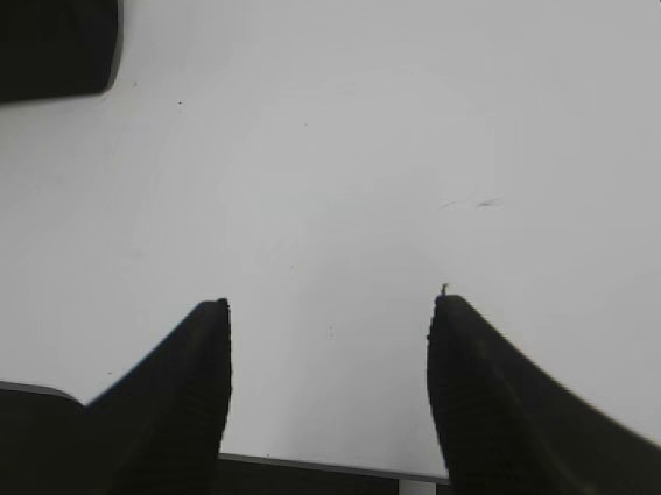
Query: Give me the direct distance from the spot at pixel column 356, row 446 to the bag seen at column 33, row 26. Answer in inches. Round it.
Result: ~13 inches
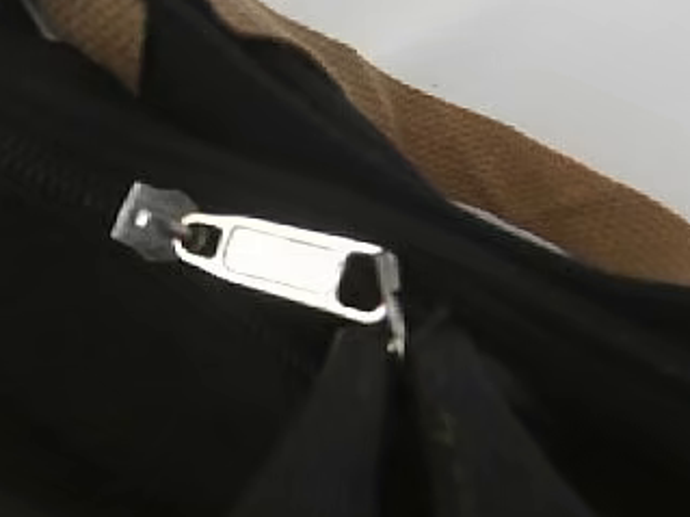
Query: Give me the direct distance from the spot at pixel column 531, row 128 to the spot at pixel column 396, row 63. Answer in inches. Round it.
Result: ~2 inches
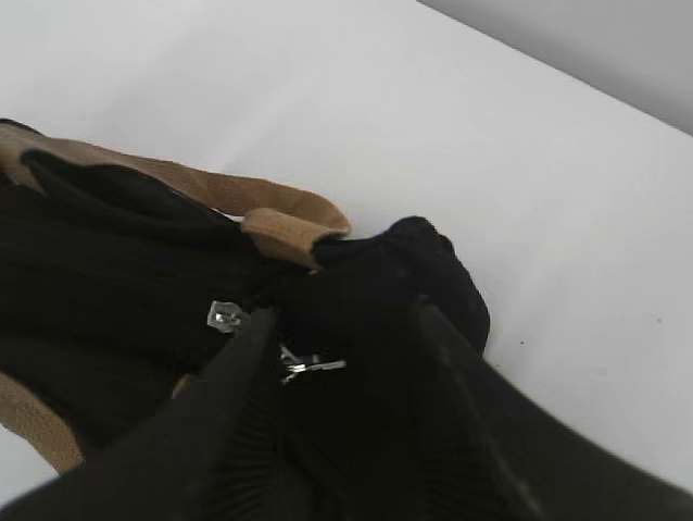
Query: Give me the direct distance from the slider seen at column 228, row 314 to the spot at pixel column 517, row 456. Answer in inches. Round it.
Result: ~4 inches
